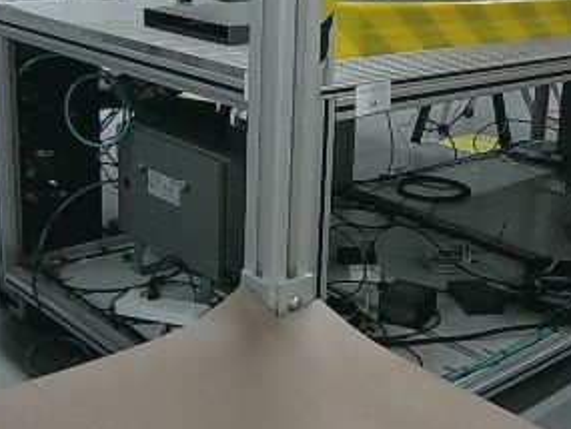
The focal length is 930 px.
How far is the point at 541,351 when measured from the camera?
2.170m

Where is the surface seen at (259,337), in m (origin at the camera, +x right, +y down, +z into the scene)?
(-0.015, 0.073, 0.562)

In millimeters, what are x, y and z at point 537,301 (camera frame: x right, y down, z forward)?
(650, 225, 2373)

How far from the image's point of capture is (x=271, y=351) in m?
0.549

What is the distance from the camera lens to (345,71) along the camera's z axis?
1561 millimetres

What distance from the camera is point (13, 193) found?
2411 millimetres

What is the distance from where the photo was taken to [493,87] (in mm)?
1702

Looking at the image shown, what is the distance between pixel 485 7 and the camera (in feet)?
5.520

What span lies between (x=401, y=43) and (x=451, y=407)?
1.146 m

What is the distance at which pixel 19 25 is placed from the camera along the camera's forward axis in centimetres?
218.0

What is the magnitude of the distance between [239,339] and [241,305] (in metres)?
0.035

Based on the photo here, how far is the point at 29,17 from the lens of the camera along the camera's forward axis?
7.013 ft

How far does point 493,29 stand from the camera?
1711mm

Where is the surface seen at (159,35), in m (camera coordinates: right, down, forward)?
(-0.257, -0.367, 1.903)
